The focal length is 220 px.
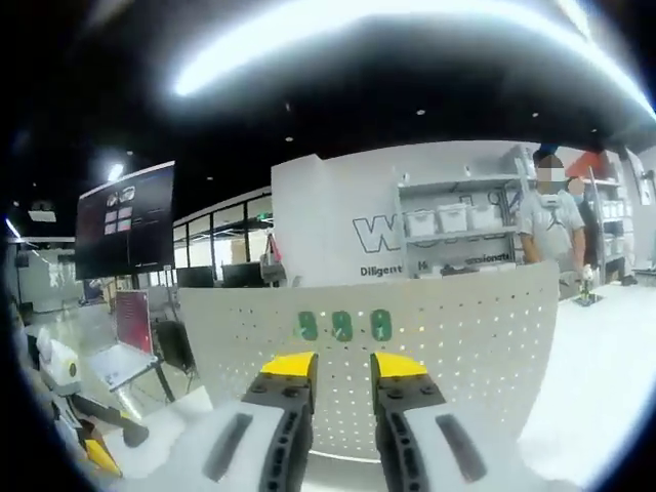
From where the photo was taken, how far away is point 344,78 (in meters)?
1.551

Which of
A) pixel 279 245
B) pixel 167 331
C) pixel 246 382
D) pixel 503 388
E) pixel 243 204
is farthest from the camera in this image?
pixel 243 204

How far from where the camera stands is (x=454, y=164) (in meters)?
2.465

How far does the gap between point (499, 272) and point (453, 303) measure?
75 mm

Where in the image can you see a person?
[548, 219]

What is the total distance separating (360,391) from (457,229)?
202.5 centimetres

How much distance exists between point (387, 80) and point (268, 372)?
231.7 centimetres

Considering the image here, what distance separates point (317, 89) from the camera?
66.27 inches

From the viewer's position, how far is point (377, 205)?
279.9 centimetres

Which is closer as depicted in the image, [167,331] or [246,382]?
[246,382]

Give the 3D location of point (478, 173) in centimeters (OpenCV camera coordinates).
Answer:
(184.4, -105.4, 236.8)

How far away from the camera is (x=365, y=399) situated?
0.899ft

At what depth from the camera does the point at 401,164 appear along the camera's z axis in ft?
8.823

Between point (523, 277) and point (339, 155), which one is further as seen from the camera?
point (339, 155)

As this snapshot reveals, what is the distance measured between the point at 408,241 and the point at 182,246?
560.3cm

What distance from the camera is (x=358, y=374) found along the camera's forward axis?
0.277 m

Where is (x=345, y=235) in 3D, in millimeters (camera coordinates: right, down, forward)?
(65, -224, 2921)

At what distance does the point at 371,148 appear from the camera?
9.410 ft

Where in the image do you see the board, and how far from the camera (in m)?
(461, 338), 0.236 m
